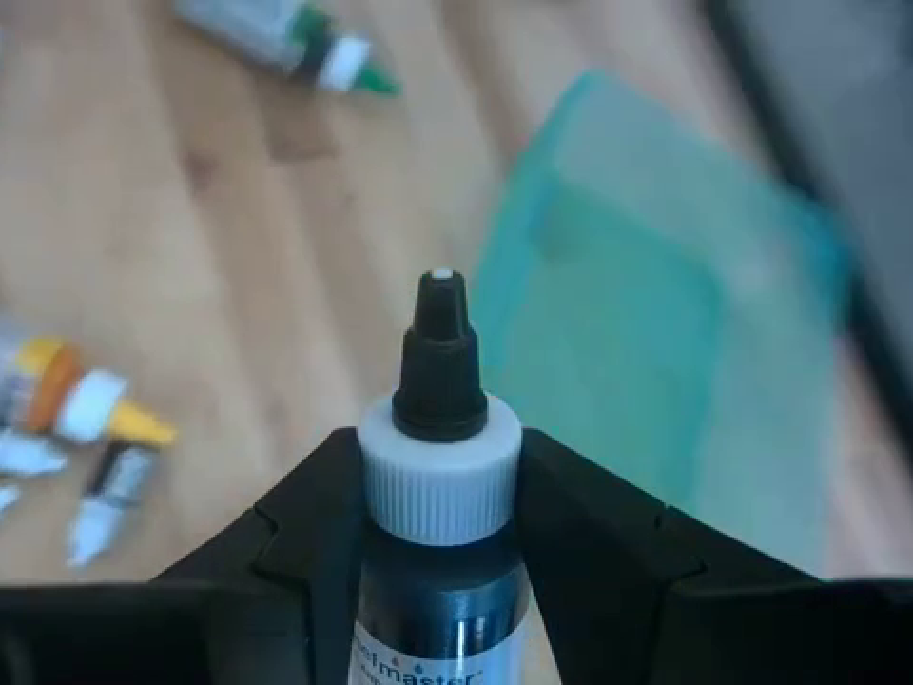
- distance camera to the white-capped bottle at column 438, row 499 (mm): 93
